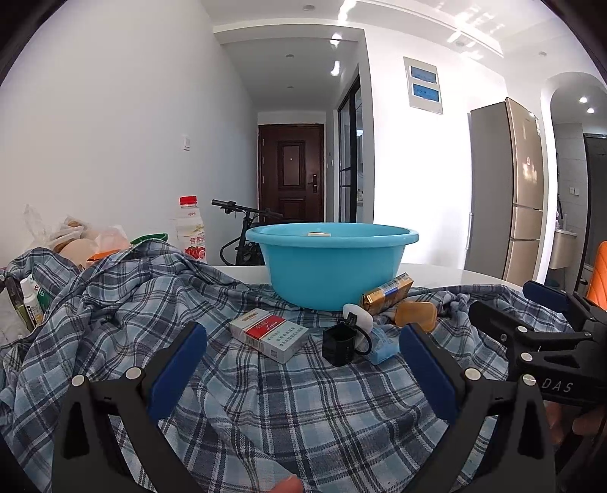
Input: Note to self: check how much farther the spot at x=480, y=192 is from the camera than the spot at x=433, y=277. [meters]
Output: 0.93 metres
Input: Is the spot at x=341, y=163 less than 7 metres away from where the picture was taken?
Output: Yes
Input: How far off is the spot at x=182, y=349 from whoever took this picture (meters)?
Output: 0.08 metres
